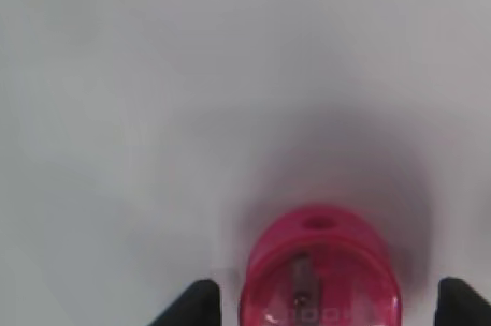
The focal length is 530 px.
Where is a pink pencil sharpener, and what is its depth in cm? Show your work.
Position in the image: (320, 300)
Opposite edges: (242, 294), (399, 294)
Size in the image = 399 − 242 = 157 px
Physical size ≈ 3.4 cm
Depth = focal length × physical size / size in the image = 530 × 3.4 / 157 = 11.5 cm
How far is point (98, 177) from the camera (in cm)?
12.1
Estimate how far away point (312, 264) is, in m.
0.113
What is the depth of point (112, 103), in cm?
11.5
